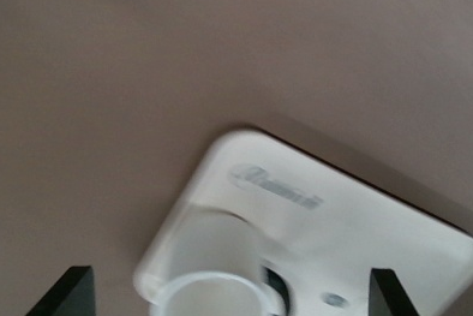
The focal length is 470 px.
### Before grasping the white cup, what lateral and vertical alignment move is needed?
left by 3.5 cm, down by 13.5 cm

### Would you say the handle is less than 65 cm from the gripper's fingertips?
yep

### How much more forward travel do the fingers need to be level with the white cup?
about 24.5 cm

